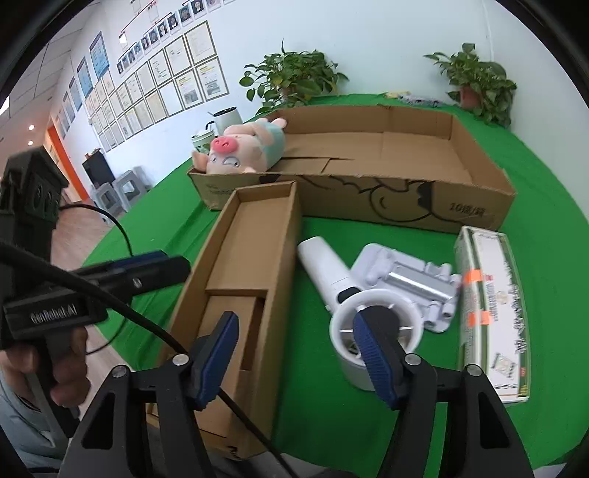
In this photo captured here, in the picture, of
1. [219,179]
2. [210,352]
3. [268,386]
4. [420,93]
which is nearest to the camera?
[210,352]

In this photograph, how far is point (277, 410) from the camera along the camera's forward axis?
0.486 feet

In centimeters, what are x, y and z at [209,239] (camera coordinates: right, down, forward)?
(-8.5, -1.6, 21.4)

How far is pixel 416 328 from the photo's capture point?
11.7 centimetres

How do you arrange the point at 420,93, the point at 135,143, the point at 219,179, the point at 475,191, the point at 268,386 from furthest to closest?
the point at 135,143 → the point at 420,93 → the point at 219,179 → the point at 475,191 → the point at 268,386

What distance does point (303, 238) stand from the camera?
27.2 cm

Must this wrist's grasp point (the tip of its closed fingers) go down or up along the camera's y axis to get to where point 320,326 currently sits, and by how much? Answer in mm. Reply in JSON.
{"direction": "down", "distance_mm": 27}

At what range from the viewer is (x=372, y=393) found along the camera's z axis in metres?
0.14

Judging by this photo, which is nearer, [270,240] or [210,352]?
[210,352]

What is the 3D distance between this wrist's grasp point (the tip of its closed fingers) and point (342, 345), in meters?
0.03

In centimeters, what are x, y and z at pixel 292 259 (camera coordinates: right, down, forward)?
(-0.2, 0.4, 22.3)

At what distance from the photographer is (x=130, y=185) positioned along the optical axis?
88.99 inches

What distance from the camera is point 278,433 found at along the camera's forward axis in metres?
0.13

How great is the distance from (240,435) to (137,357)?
0.18 meters

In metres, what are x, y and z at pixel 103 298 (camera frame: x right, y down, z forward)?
(-0.086, 0.019, 0.074)

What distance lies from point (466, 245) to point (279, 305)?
0.616 feet

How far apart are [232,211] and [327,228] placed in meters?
0.12

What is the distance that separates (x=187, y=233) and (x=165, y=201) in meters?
0.19

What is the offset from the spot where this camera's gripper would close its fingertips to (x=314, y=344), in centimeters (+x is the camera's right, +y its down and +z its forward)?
(1.6, 4.0, 5.3)

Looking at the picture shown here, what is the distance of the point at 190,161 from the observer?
606 mm

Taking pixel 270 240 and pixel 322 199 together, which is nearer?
pixel 270 240

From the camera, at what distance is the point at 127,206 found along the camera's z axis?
2.24m

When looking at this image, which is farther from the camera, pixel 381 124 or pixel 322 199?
pixel 381 124

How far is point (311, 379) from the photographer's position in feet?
0.53

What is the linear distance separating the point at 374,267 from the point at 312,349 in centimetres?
9.2

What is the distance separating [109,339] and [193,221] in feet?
0.76

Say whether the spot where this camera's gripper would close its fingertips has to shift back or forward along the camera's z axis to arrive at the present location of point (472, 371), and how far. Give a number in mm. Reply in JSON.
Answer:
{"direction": "back", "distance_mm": 72}
